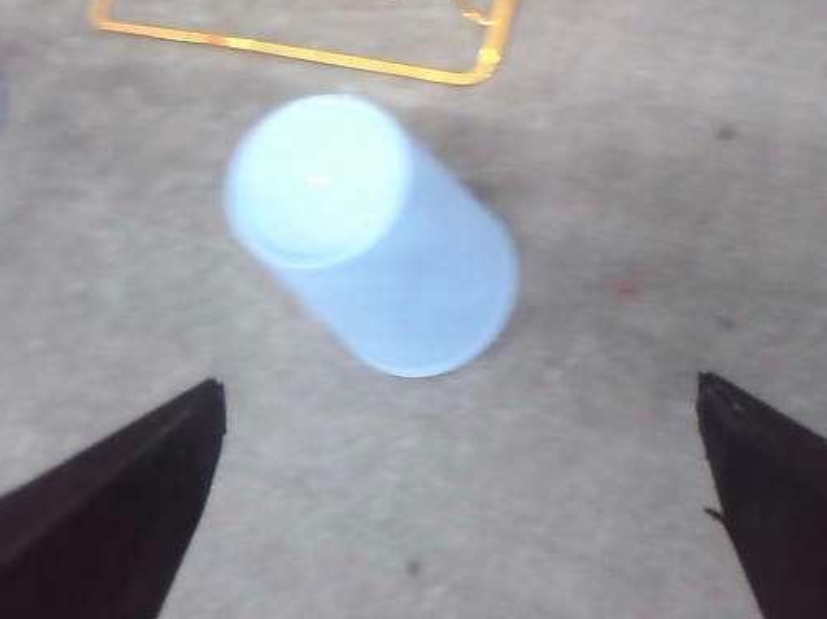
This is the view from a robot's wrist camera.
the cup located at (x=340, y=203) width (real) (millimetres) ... 61
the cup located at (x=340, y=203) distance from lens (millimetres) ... 211
